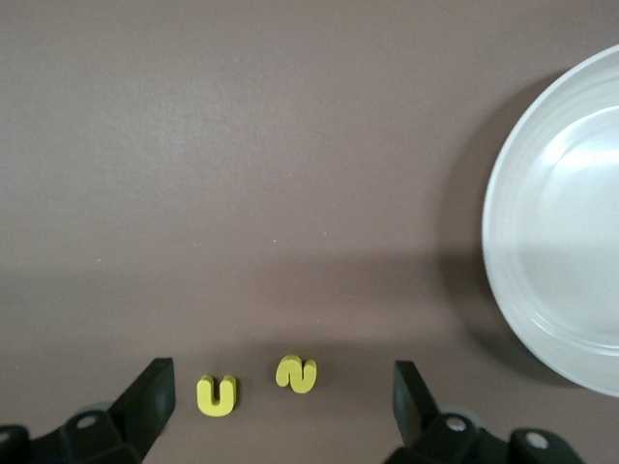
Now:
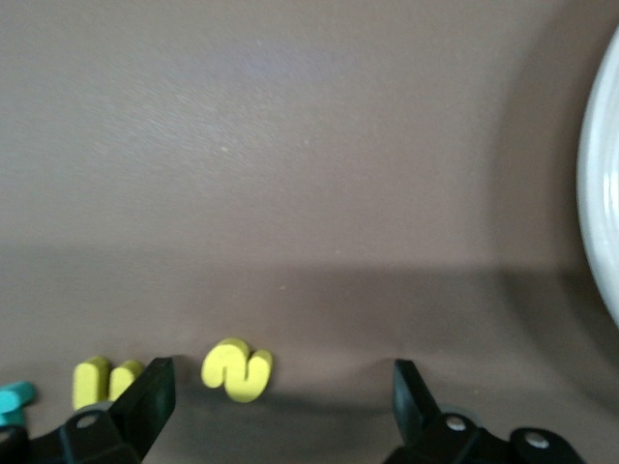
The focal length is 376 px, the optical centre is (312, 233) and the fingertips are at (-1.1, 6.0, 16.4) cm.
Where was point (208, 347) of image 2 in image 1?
[276, 361]
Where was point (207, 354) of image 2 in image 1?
[277, 366]
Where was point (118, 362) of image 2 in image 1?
[219, 377]
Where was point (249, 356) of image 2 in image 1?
[303, 365]
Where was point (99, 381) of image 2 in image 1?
[212, 391]
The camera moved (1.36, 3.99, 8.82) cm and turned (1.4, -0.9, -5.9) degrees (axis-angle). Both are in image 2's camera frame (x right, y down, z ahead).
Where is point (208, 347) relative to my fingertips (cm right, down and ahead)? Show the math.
Same point in image 1: (276, 361)
Lens distortion: small
With the camera's turn undone = (276, 361) rotated by (-1.4, 0.9, 5.9) degrees = (268, 367)
Parallax in x = 268 - 208 = 60 px
Pixels from centre = 268 - 312 = -44 px
Depth = (focal length * move right - pixels from centre * move ahead) / parallax = (376 * 1.36 - (-44) * 8.82) / 60 = (511.36 - (-388.08)) / 60 = 899.44 / 60 = 15.0 cm
Right of the camera = (x - centre x) * depth / focal length = (208 - 312) * 15.0 / 376 = -4.1 cm
Down from the camera = (y - centre y) * depth / focal length = (347 - 233) * 15.0 / 376 = 4.5 cm
From the fingertips = (right, down, depth) - fingertips = (-4.1, 4.5, 15.0) - (-1.1, 6.0, 16.4) = (-3.0, -1.5, -1.4) cm
Between the fingers? maybe
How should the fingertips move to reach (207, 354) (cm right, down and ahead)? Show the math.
Same point in image 1: (277, 366)
Lens distortion: small
With the camera's turn undone = (277, 366) rotated by (-1.4, 0.9, 5.9) degrees = (269, 372)
Parallax in x = 269 - 207 = 62 px
Pixels from centre = 269 - 312 = -43 px
Depth = (focal length * move right - pixels from centre * move ahead) / parallax = (376 * 1.36 - (-43) * 8.82) / 62 = (511.36 - (-379.26)) / 62 = 890.62 / 62 = 14.4 cm
Right of the camera = (x - centre x) * depth / focal length = (207 - 312) * 14.4 / 376 = -4.0 cm
Down from the camera = (y - centre y) * depth / focal length = (354 - 233) * 14.4 / 376 = 4.6 cm
From the fingertips = (right, down, depth) - fingertips = (-4.0, 4.6, 14.4) - (-1.1, 6.0, 16.4) = (-2.9, -1.4, -2.0) cm
Between the fingers? maybe
